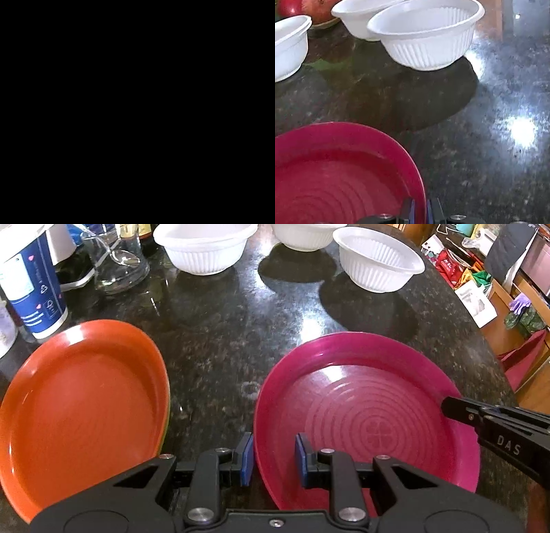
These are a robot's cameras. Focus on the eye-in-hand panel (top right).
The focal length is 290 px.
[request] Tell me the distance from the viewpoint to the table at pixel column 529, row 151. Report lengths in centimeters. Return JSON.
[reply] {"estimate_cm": 20.0}
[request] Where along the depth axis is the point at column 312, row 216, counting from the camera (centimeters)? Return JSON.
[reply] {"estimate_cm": 16.6}
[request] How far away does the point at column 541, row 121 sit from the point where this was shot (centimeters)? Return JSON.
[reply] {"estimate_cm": 22.1}
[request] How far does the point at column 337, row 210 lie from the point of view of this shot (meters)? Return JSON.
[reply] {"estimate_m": 0.165}
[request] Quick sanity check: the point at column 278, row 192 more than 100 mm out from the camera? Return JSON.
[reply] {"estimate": true}
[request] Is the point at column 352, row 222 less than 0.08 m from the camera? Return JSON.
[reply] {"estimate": false}
